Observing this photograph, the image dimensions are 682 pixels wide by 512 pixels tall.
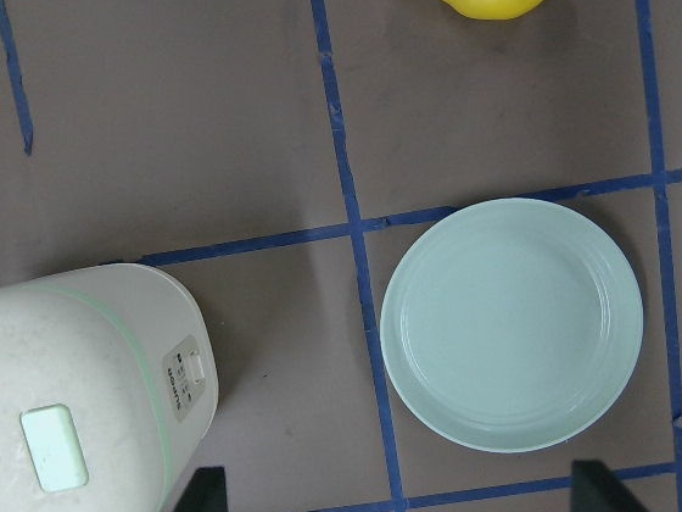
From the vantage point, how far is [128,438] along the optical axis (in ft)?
0.968

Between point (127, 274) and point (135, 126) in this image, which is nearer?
point (127, 274)

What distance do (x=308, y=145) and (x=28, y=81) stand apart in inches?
8.90

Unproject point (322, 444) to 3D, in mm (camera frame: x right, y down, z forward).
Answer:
(-16, 159, 475)

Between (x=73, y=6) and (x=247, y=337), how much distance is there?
0.951ft

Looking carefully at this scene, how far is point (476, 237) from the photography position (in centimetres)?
43.6

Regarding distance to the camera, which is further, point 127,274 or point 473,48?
point 473,48

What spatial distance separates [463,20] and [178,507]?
40.4 cm

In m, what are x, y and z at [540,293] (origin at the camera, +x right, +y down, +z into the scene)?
(0.157, 0.029, 0.442)

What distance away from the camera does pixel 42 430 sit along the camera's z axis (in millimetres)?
287

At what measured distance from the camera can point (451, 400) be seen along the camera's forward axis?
455 mm

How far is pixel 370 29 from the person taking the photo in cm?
43.4

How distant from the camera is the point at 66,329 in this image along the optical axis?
0.290 meters

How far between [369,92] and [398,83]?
2.3 centimetres

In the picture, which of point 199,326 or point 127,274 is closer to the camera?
point 127,274

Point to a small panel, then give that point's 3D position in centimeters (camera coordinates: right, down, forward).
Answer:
(186, 374), at (-10.2, 7.9, 37.6)

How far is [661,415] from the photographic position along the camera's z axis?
45.6 centimetres

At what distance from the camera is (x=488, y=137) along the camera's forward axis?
43.8 centimetres
